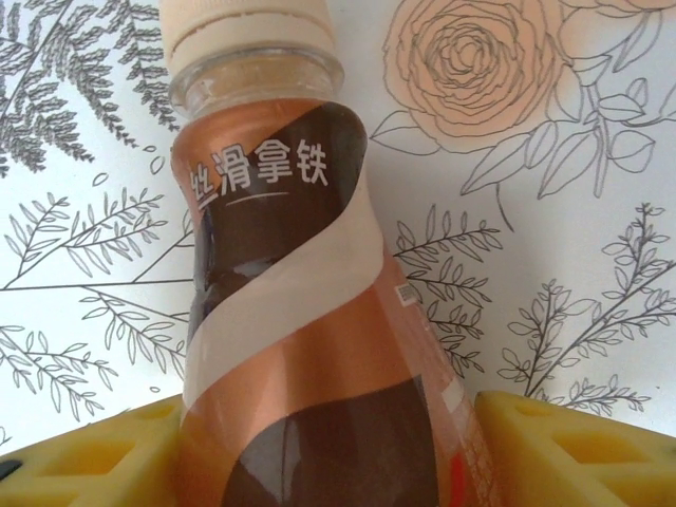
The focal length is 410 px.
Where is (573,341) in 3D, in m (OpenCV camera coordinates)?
(0.056, 0.021, 0.098)

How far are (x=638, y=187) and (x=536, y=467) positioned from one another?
66 mm

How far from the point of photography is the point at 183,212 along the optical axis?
0.347ft

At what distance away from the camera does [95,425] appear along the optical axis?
0.07 metres

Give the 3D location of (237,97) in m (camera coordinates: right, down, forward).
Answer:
(-0.018, -0.027, 0.073)

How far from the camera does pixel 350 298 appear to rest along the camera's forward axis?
0.07 m

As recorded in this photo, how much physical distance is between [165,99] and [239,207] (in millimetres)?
51

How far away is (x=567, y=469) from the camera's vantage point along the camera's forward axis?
0.06 m

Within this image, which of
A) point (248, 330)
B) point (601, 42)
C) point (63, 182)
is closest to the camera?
point (248, 330)

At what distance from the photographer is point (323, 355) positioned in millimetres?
65

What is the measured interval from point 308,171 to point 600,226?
0.226ft

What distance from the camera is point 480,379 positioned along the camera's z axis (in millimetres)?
103

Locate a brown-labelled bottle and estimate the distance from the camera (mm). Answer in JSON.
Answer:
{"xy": [296, 348], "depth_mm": 65}

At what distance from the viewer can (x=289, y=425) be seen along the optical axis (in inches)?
2.43

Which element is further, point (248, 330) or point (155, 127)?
point (155, 127)

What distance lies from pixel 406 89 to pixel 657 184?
6.0cm

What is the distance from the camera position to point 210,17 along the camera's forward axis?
0.07m

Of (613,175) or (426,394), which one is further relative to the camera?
(613,175)
